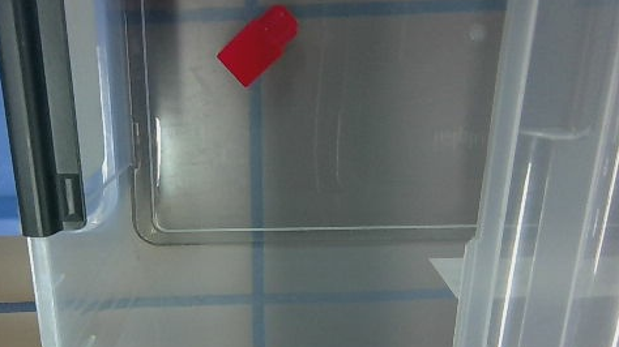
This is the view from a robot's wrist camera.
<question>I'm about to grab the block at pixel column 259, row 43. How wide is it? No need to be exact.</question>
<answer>3cm</answer>
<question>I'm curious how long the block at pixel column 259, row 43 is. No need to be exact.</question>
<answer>6cm</answer>
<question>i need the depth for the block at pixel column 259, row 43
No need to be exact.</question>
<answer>41cm</answer>
